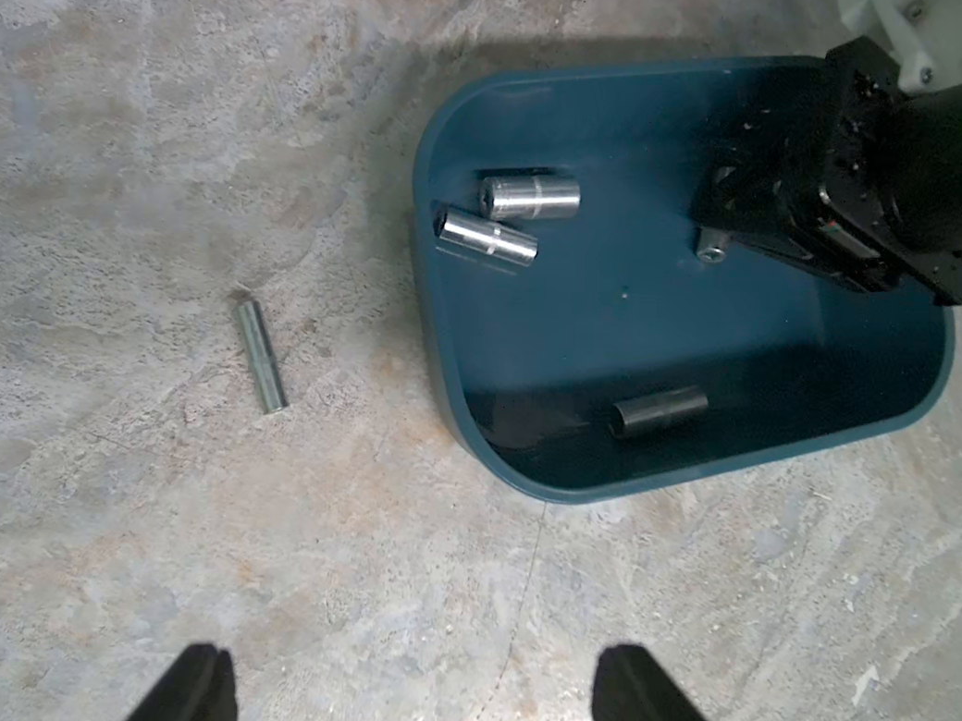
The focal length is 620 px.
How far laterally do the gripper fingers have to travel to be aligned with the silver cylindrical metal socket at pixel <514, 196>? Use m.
0.048 m right

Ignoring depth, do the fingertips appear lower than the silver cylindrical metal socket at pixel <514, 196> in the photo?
yes

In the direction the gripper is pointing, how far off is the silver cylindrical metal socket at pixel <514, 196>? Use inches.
9.1 in

